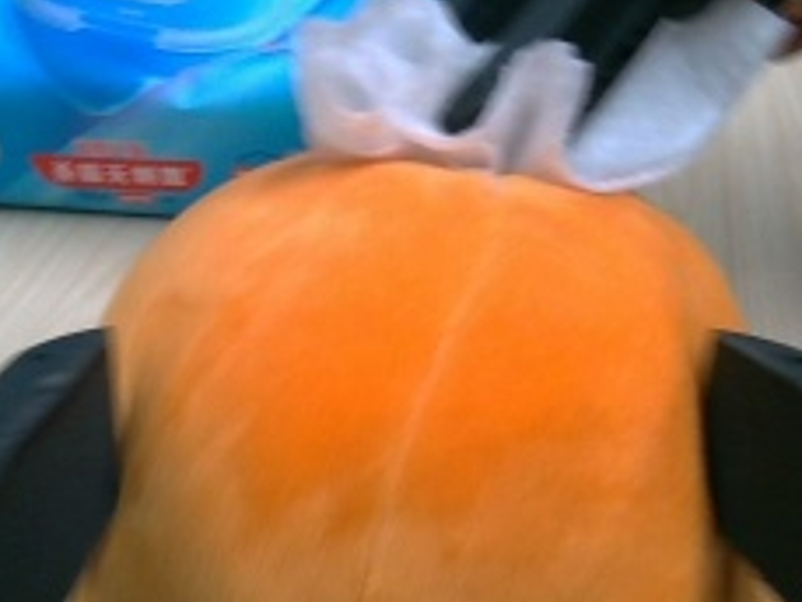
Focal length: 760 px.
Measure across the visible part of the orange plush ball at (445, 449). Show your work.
Real size ≈ 6.9 cm
Opposite edges: (124, 449), (702, 449)
Size in pixels = 702 - 124 = 578 px
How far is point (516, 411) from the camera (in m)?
0.09
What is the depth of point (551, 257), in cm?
9.6
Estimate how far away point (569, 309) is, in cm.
9.1
